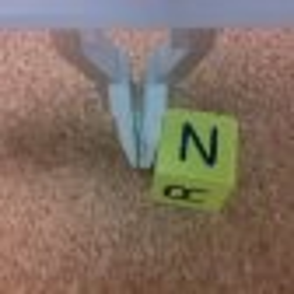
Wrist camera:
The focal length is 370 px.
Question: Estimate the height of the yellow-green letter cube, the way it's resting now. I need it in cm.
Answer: roughly 3.9 centimetres

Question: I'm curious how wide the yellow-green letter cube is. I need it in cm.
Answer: roughly 3.0 centimetres

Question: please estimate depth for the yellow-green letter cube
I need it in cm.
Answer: roughly 15.1 centimetres

